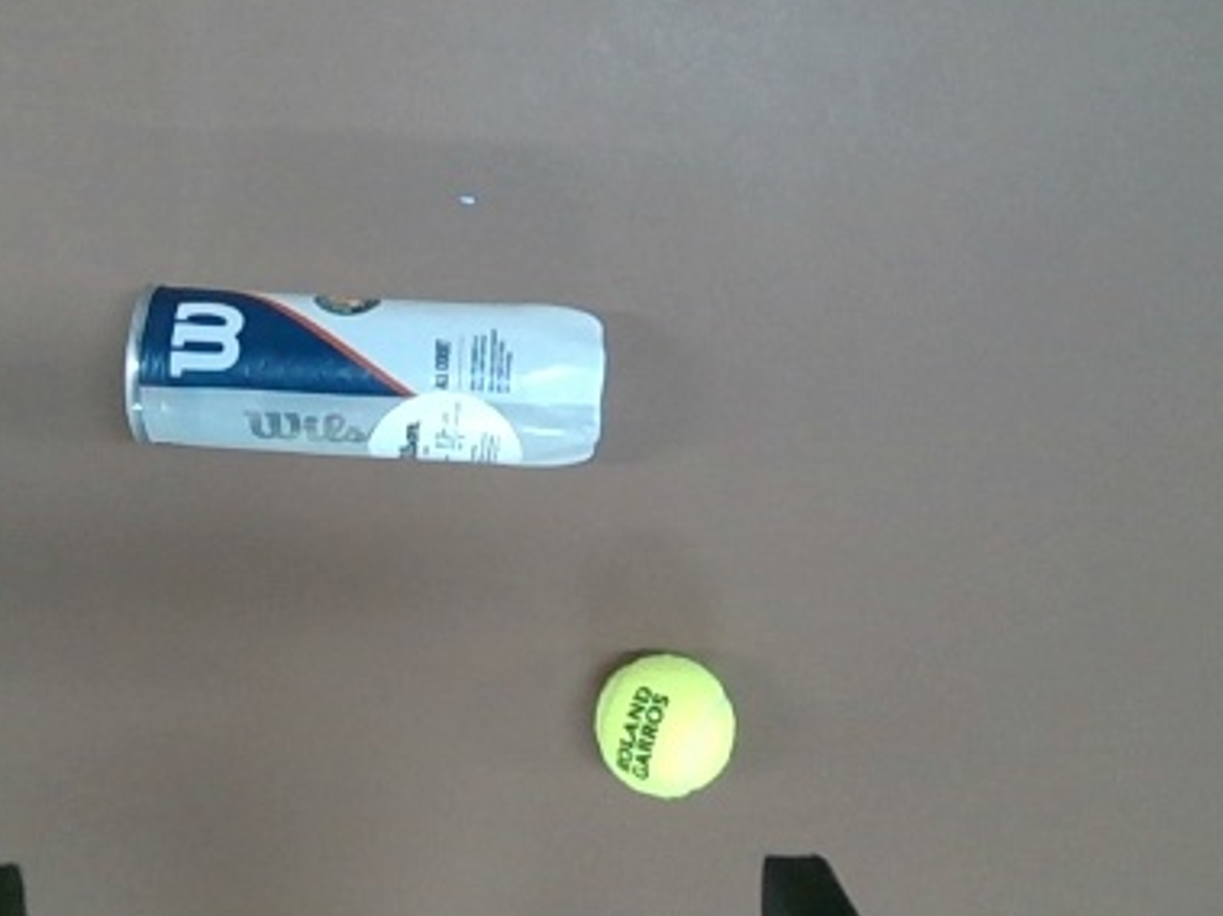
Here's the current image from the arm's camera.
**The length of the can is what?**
~8.3 inches

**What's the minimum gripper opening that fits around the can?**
~2.7 inches

